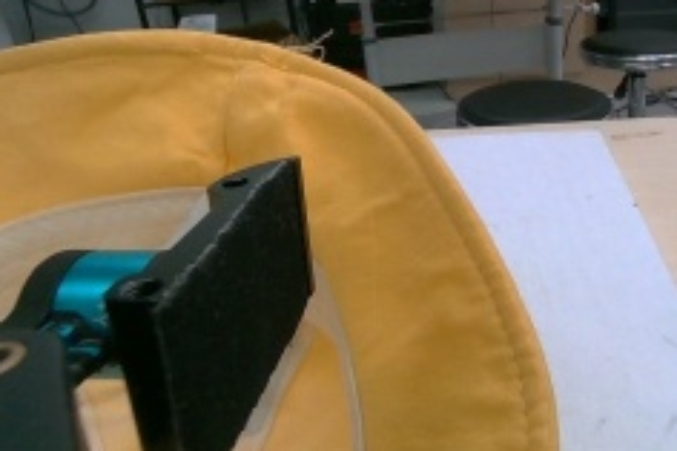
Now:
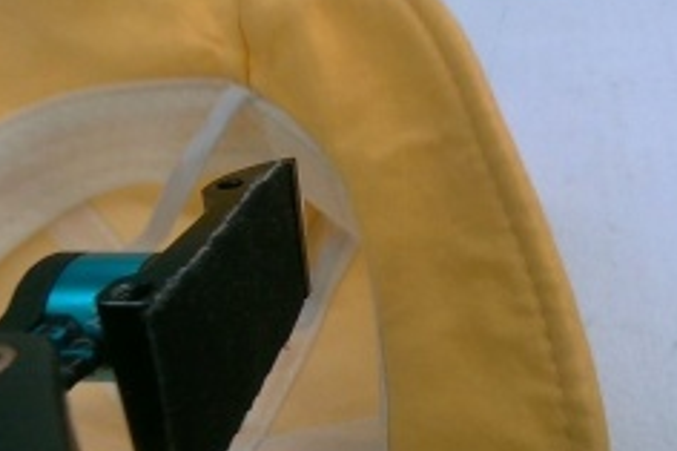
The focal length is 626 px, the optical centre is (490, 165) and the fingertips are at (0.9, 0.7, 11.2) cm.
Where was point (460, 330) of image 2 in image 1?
[426, 334]
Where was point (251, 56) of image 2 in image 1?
[231, 162]
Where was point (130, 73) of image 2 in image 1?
[114, 187]
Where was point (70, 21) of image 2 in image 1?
[64, 144]
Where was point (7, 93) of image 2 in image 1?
out of view
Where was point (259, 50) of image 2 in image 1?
[240, 156]
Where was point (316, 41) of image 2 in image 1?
[294, 143]
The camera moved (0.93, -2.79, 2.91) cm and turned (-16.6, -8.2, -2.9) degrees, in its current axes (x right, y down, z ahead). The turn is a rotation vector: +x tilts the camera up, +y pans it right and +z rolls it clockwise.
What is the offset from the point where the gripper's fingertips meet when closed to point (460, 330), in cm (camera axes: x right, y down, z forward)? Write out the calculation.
Match in image 1: (426, 334)
Lens distortion: small
With the camera's turn undone = (426, 334) rotated by (16.6, 8.2, 2.9) degrees = (513, 147)
Parallax in y = 147 - 330 = -183 px
Pixels from centre = 147 - 165 = -18 px
Depth = (focal length · move down - pixels from centre · move ahead) / parallax = (626 · (-2.79) - (-18) · 2.91) / (-183) = (-1746.54 - (-52.38)) / (-183) = -1694.16 / (-183) = 9.3 cm
Right of the camera = (x - centre x) · depth / focal length = (460 - 490) · 9.3 / 626 = -0.4 cm
Down from the camera = (y - centre y) · depth / focal length = (330 - 165) · 9.3 / 626 = 2.5 cm
Offset = (right, down, depth) - fingertips = (-0.4, 2.5, 9.3) - (0.9, 0.7, 11.2) = (-1.3, 1.8, -1.9) cm
Between the fingers? maybe
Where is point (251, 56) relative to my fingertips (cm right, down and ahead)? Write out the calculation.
Match in image 1: (231, 162)
Lens distortion: small
With the camera's turn undone = (231, 162) rotated by (16.6, 8.2, 2.9) degrees = (327, -32)
Parallax in y = -32 - 56 = -88 px
Pixels from centre = -32 - 165 = -197 px
Depth = (focal length · move down - pixels from centre · move ahead) / parallax = (626 · (-2.79) - (-197) · 2.91) / (-88) = (-1746.54 - (-573.27)) / (-88) = -1173.27 / (-88) = 13.3 cm
Right of the camera = (x - centre x) · depth / focal length = (251 - 490) · 13.3 / 626 = -5.1 cm
Down from the camera = (y - centre y) · depth / focal length = (56 - 165) · 13.3 / 626 = -2.3 cm
Offset = (right, down, depth) - fingertips = (-5.1, -2.3, 13.3) - (0.9, 0.7, 11.2) = (-6.0, -3.0, 2.1) cm
Between the fingers? no
